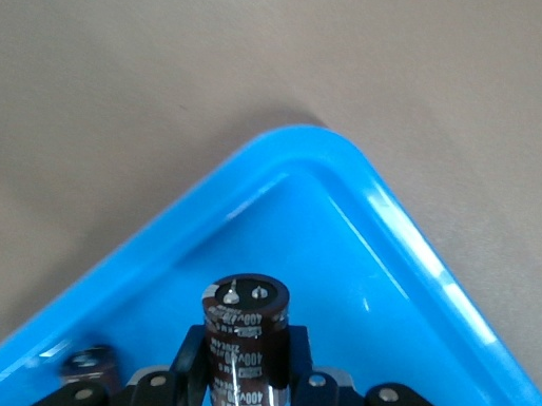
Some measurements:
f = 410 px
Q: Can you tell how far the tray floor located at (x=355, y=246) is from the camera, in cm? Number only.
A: 21.4
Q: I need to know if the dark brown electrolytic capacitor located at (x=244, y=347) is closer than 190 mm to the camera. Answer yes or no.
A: Yes
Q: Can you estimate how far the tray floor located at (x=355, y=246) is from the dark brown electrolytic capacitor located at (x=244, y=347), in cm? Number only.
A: 10.4
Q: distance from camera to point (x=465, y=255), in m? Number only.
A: 0.215
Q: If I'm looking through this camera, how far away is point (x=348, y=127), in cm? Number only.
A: 20.4
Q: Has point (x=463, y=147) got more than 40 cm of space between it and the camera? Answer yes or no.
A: No
